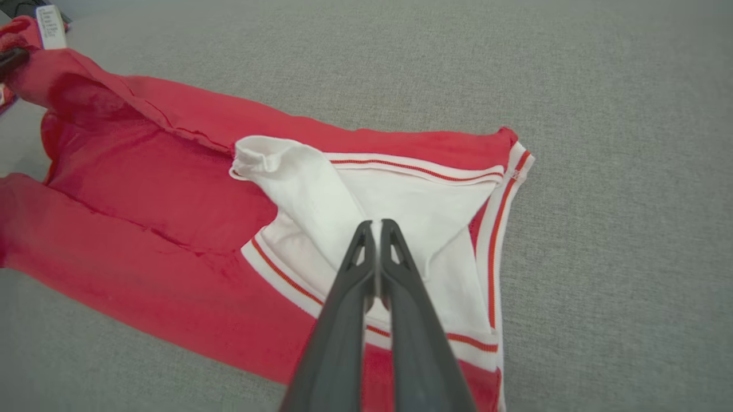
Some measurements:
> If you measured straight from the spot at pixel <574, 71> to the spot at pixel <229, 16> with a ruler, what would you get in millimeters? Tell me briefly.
Somewhere around 372 mm.
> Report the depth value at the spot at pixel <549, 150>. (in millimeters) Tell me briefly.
Looks like 195 mm.
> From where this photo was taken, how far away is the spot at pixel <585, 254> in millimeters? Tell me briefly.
165 mm from the camera.
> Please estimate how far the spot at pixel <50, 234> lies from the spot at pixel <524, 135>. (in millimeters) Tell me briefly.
Somewhere around 376 mm.
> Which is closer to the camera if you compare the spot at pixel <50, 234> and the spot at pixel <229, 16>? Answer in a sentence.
The spot at pixel <50, 234> sits closer.
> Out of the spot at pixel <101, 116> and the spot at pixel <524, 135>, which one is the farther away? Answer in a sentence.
The spot at pixel <101, 116> is the farther one.
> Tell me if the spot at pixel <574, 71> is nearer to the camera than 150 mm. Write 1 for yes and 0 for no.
0
